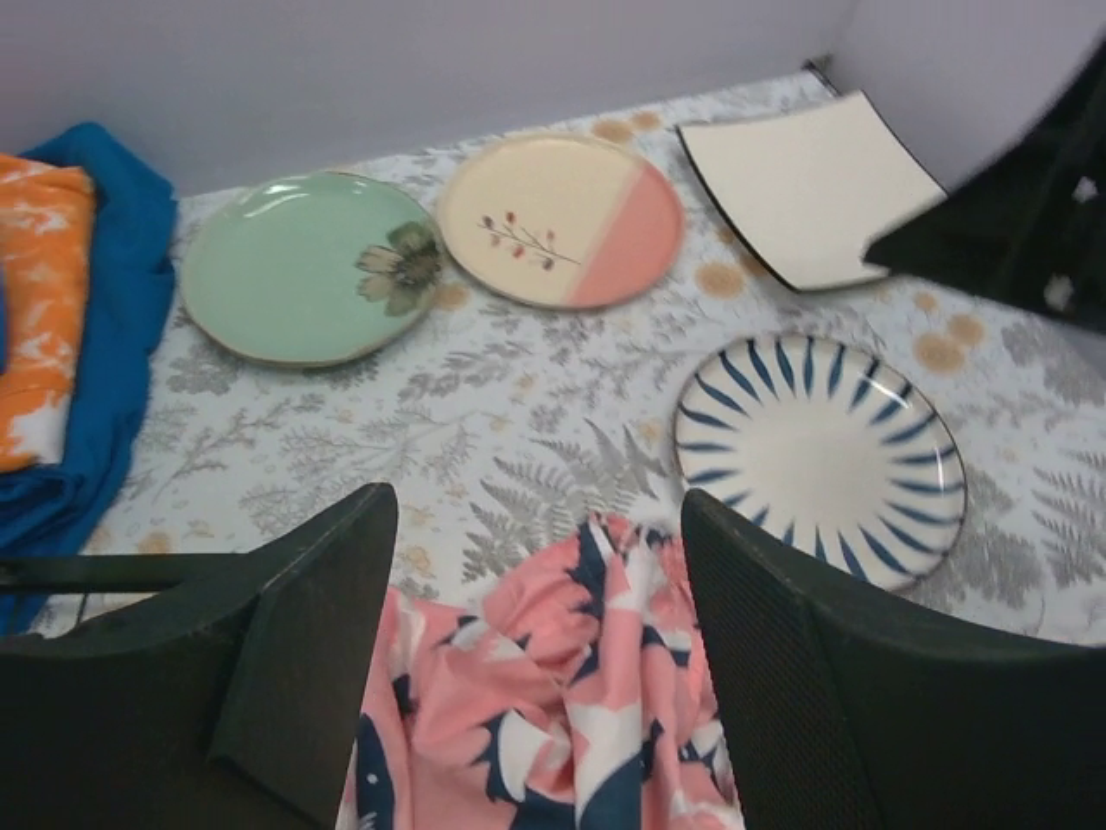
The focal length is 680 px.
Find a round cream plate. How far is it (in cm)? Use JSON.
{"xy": [562, 220], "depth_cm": 57.8}
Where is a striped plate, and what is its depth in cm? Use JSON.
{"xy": [800, 431], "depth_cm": 48.4}
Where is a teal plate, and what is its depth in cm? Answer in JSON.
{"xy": [317, 267], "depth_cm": 53.5}
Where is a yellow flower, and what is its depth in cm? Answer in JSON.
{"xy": [935, 350], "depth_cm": 53.8}
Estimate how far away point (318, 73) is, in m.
0.559
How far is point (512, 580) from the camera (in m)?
0.387
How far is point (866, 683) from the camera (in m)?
0.064
